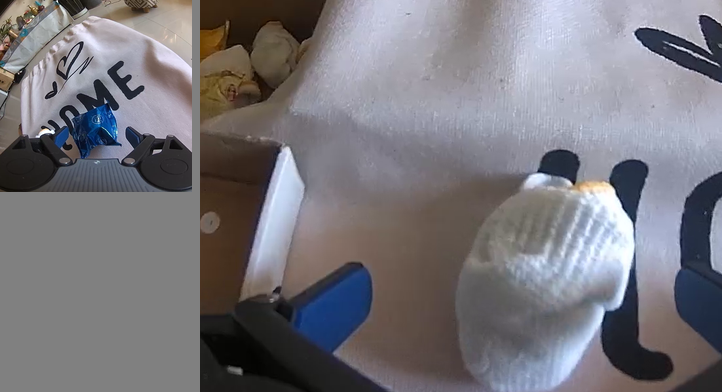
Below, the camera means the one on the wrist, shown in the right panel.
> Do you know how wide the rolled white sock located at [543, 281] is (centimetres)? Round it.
5
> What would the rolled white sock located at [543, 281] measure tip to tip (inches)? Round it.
3
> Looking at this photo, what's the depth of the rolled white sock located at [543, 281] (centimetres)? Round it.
14
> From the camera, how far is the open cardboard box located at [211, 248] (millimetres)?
165
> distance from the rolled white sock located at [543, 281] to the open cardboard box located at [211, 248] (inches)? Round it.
5
